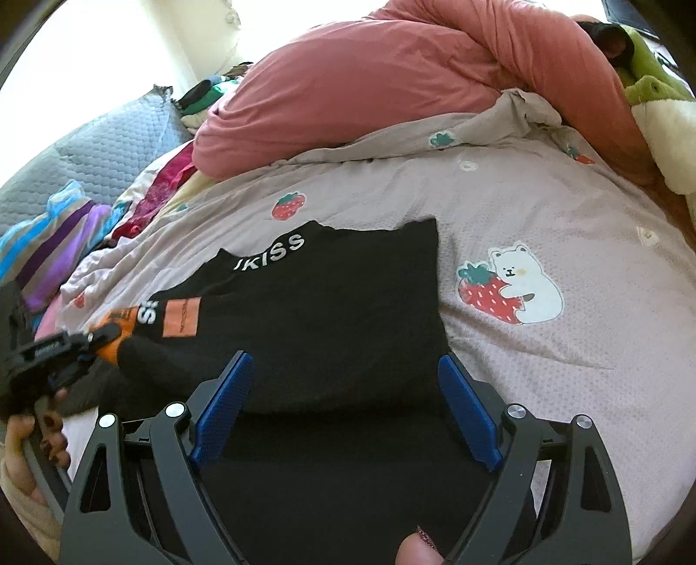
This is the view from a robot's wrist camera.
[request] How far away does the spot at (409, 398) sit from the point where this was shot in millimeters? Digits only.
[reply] 156
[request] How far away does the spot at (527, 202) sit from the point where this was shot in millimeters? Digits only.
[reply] 245
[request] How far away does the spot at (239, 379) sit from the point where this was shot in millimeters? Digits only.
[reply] 99
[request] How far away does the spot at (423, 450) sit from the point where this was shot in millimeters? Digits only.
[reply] 132
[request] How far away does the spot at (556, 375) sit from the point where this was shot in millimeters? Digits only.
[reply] 132
